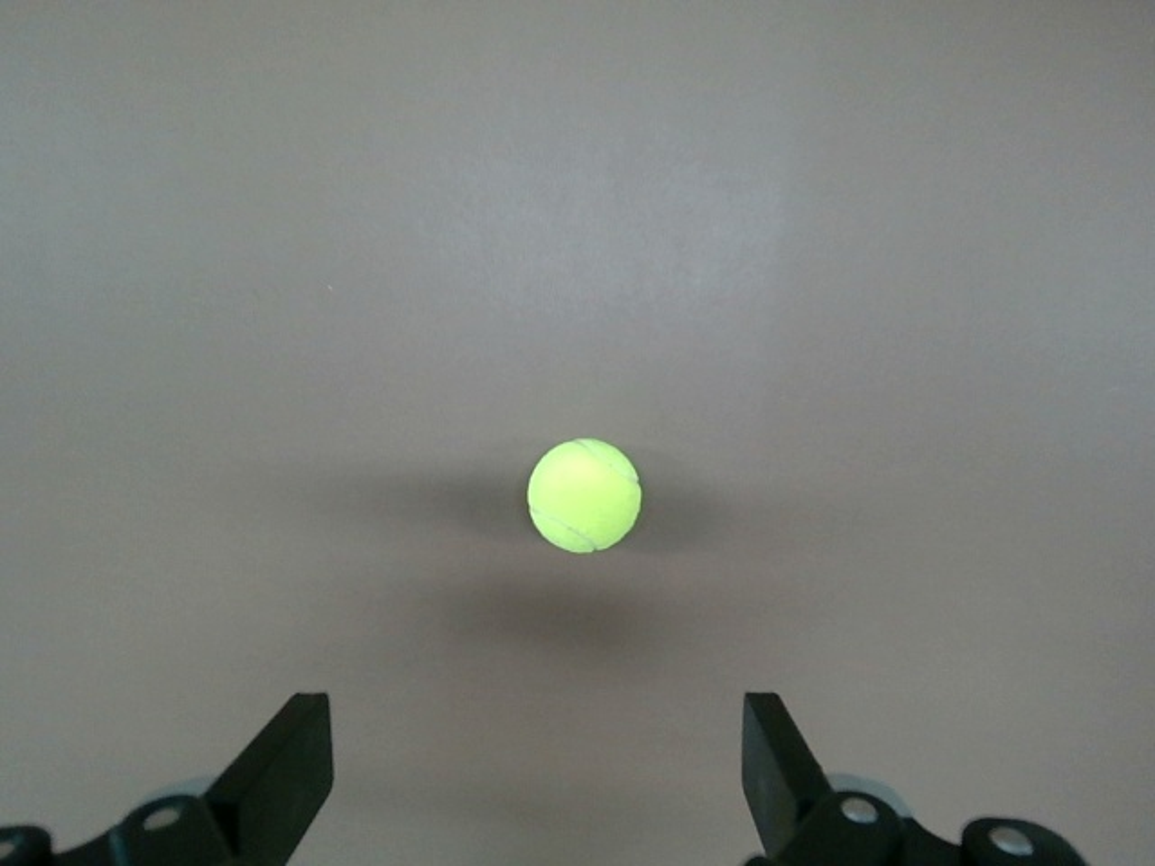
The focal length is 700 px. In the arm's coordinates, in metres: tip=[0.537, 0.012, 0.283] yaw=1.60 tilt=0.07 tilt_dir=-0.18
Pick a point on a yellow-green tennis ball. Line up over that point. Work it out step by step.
Yellow-green tennis ball: pixel (583, 486)
Where the gripper would land: (570, 486)
Offset right in the picture ≈ 0.007 m
Offset up in the picture ≈ 0.000 m
Picture right, in the arm's axes = (cos(yaw), sin(yaw)) = (cos(1.60), sin(1.60)) = (-0.029, 1.000)
Picture up, in the arm's axes = (-sin(yaw), cos(yaw)) = (-1.000, -0.029)
Move = offset right * picture right + offset up * picture up = 0.007 * (-0.029, 1.000) + 0.000 * (-1.000, -0.029) = (0.000, 0.007) m
New position = tip + move = (0.537, 0.012) + (0.000, 0.007) = (0.537, 0.019) m
Length of the move = sqrt(0.000^2 + 0.007^2) = 0.007 m
Lined up before the move (within 0.02 m)? 0.007 < 0.02, so yes
